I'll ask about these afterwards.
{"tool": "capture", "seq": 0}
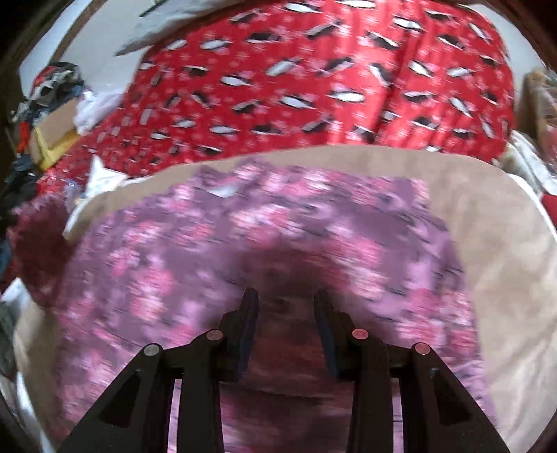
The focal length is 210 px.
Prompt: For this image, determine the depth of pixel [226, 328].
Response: 8.3 cm

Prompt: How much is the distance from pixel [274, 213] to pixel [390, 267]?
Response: 11.0 cm

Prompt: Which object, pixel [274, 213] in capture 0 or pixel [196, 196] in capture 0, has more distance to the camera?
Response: Pixel [196, 196] in capture 0

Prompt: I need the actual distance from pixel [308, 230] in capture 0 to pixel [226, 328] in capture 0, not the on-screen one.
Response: 10.3 cm

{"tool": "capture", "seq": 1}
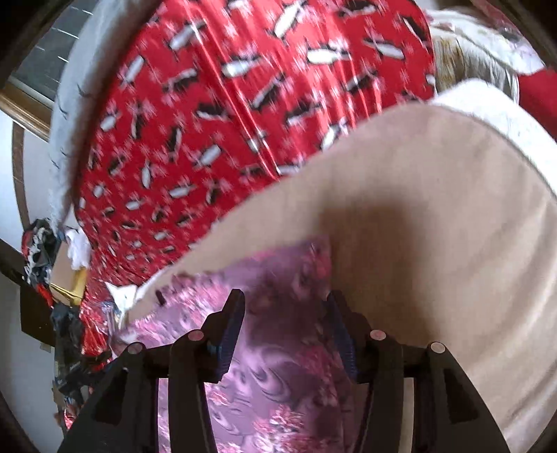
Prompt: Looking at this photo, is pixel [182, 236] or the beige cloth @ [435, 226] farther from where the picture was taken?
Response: Pixel [182, 236]

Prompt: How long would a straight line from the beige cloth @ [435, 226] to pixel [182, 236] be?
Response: 42.4 cm

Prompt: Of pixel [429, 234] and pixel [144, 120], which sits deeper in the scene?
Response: Pixel [144, 120]

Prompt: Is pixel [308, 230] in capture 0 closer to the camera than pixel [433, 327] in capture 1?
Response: No

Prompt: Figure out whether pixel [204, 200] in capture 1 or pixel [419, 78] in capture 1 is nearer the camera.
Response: Pixel [419, 78] in capture 1

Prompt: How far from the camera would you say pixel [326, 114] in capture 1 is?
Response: 23.1 cm

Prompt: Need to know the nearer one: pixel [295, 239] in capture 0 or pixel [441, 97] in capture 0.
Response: Pixel [295, 239] in capture 0

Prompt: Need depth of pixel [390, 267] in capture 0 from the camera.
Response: 12.5 cm

